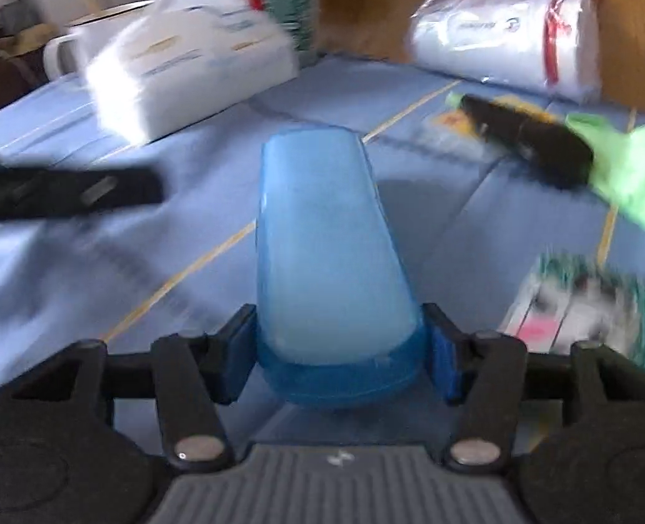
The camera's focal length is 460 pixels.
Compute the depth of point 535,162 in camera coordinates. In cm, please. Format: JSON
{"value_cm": 23}
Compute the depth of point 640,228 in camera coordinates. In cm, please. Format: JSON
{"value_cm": 19}
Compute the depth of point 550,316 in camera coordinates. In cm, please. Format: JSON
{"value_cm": 14}
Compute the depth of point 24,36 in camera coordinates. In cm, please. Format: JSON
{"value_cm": 55}
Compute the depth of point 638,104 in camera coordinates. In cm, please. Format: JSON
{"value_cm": 34}
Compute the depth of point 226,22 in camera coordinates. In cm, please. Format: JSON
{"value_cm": 34}
